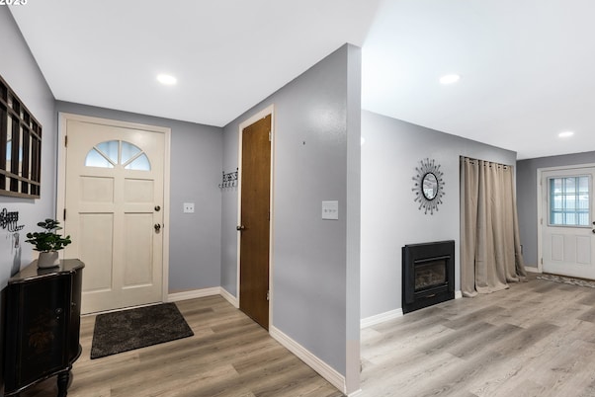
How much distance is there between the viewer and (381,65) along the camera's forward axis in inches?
87.8

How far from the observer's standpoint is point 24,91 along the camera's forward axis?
76.3 inches

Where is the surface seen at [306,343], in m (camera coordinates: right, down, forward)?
(0.07, 1.11, 2.18)

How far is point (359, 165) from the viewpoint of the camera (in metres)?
1.95

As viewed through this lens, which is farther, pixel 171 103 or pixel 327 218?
pixel 171 103

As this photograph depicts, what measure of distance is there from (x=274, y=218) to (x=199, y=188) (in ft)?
5.21

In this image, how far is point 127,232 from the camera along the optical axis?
3286mm

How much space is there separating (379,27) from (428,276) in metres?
3.05

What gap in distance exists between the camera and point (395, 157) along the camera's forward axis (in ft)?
11.1

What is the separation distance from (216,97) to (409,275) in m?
2.92

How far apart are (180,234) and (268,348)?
1.91 m

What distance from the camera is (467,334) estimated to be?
282cm

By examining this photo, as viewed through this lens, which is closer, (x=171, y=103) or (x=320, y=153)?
(x=320, y=153)

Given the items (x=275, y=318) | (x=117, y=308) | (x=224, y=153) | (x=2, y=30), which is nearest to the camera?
(x=2, y=30)

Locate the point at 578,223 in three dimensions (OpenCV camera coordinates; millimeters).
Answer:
(5164, 466, 5233)

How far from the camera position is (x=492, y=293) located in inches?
165

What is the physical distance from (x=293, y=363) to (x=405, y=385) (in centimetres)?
82

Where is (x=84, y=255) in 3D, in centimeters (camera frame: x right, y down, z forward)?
(-229, 61, 307)

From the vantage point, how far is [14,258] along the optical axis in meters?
1.73

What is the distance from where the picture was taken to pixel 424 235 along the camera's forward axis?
3.62 meters

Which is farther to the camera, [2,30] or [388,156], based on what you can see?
[388,156]

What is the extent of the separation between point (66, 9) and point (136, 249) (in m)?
2.45

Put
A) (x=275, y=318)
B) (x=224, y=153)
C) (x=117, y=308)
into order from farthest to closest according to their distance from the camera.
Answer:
1. (x=224, y=153)
2. (x=117, y=308)
3. (x=275, y=318)
